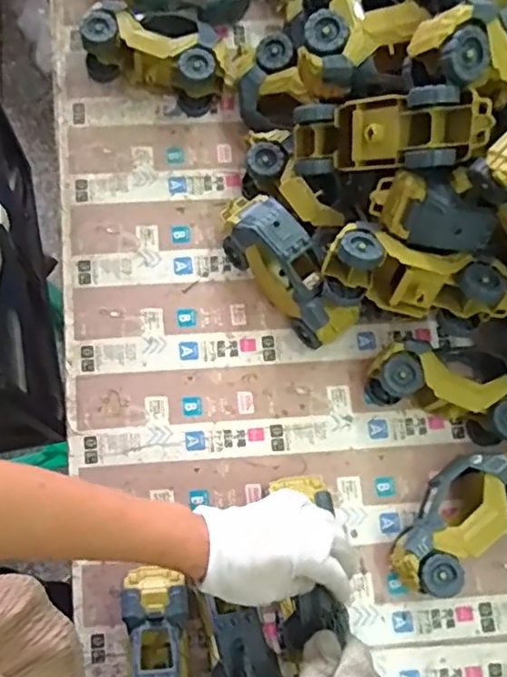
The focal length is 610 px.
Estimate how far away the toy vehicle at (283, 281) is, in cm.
60.7
